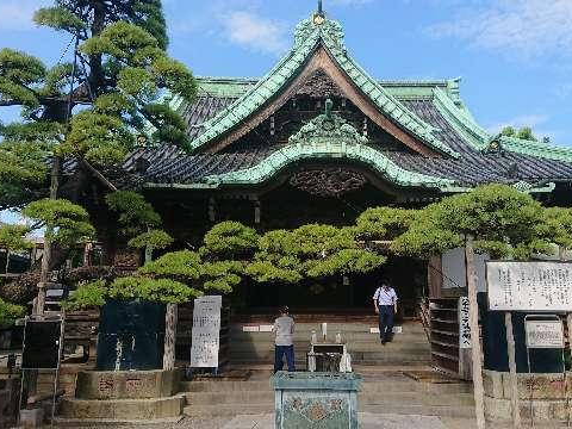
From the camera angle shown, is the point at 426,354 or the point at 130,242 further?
the point at 426,354

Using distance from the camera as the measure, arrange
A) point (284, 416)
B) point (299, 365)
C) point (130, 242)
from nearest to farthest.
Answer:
point (284, 416), point (130, 242), point (299, 365)

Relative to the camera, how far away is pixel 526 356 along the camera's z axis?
9.86 m

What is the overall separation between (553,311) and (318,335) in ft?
24.6

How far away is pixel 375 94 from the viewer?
14822 millimetres

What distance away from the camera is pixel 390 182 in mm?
12216

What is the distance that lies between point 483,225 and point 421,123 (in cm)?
726

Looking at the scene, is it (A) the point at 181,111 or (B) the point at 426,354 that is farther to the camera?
(A) the point at 181,111

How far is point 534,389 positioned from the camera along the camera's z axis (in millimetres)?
9532

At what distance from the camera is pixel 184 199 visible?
13438mm

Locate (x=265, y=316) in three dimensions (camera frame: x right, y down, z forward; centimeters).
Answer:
(-63, 310, 1548)

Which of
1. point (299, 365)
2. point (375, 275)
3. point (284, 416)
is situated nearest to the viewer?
point (284, 416)

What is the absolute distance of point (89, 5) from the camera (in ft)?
37.2

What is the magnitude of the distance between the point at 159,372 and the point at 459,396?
240 inches

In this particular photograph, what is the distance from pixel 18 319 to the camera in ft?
32.3

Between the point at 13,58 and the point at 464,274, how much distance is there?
11650 mm

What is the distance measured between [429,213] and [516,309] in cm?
212

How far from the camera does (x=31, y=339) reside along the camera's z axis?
894cm

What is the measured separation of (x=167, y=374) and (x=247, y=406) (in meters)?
1.74

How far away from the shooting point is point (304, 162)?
39.6ft

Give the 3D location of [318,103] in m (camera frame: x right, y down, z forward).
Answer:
(1.00, -3.39, 15.43)

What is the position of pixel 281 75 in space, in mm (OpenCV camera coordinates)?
(-115, -4088, 14972)
